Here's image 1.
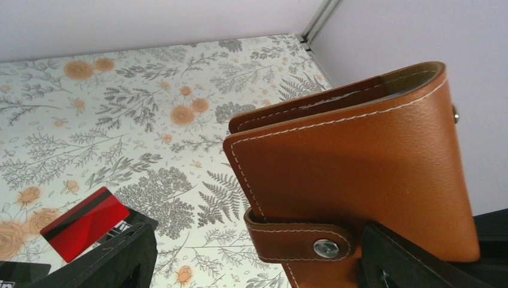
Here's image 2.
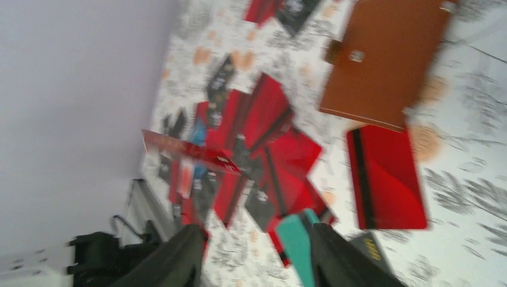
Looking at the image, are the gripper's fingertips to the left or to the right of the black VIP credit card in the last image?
left

